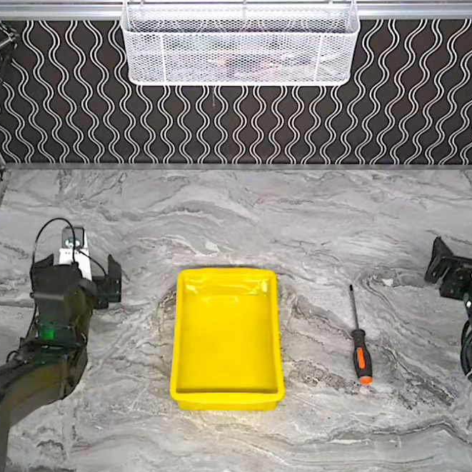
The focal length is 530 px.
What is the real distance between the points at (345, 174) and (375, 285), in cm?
29.8
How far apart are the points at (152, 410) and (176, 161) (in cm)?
59.3
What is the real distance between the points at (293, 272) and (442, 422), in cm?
36.6
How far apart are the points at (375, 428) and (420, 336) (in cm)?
19.8
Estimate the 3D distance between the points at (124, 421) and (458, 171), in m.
0.91
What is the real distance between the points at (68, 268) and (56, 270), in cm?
1.6
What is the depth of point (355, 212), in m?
1.16
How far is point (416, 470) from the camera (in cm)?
82.6
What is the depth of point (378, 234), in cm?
111.5
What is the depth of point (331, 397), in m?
0.90
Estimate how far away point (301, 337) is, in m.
0.96
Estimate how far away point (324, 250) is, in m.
1.09
